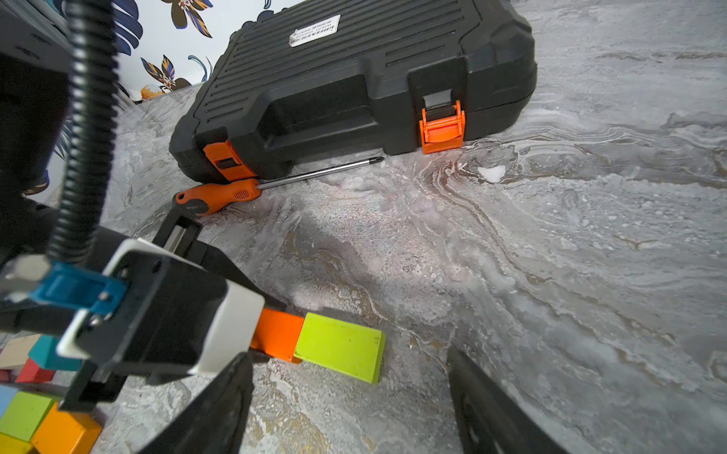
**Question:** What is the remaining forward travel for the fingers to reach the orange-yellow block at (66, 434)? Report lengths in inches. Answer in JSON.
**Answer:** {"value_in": 2}

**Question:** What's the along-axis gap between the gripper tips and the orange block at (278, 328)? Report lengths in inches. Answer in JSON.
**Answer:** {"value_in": 3}

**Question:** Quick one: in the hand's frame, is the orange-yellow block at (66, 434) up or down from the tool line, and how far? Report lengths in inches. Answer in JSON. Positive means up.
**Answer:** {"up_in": -6}

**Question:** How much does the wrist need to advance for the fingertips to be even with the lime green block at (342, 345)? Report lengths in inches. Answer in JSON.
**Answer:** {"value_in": 2}

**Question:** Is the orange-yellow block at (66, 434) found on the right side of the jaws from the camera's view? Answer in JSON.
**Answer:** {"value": false}

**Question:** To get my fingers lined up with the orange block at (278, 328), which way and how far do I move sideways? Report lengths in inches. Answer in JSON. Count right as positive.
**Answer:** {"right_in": -2}

